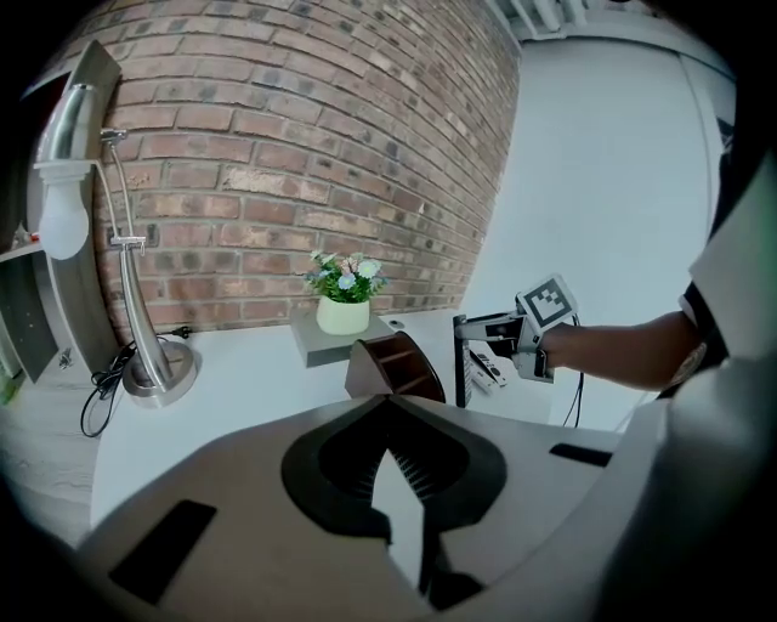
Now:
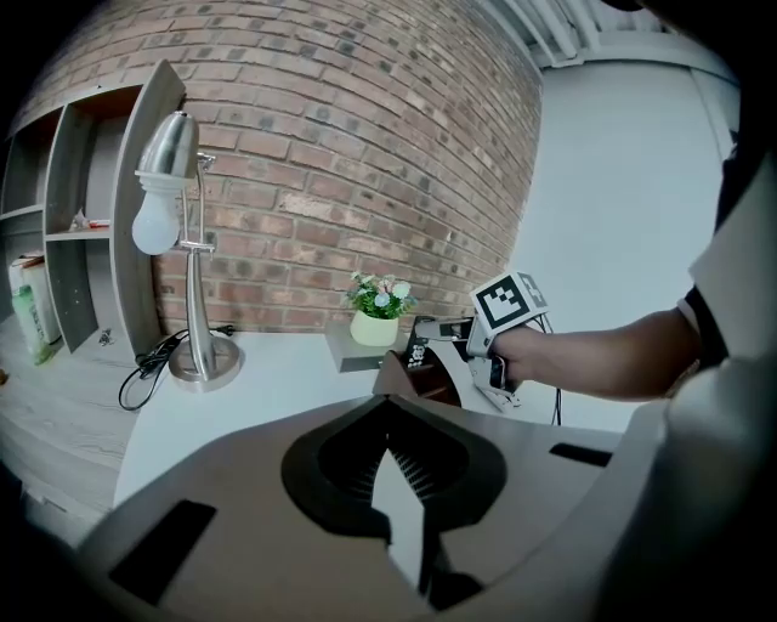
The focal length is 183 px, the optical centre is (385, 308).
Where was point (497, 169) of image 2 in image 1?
[472, 137]
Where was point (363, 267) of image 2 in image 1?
[326, 246]
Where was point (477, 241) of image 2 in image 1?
[453, 213]
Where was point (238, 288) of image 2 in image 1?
[188, 283]
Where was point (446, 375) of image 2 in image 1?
[424, 364]
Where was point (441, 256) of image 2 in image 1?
[414, 231]
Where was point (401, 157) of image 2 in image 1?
[363, 120]
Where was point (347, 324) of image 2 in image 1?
[314, 313]
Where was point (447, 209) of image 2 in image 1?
[418, 178]
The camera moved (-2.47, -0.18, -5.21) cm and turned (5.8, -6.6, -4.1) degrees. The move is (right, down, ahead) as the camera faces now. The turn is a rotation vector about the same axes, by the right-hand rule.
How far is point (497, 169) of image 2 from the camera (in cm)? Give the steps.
In image 1: (472, 137)
Lens distortion: too large to triangulate
Depth ≈ 60.6 cm
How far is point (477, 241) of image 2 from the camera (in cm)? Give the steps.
In image 1: (453, 213)
Lens distortion: too large to triangulate
Depth ≈ 71.6 cm
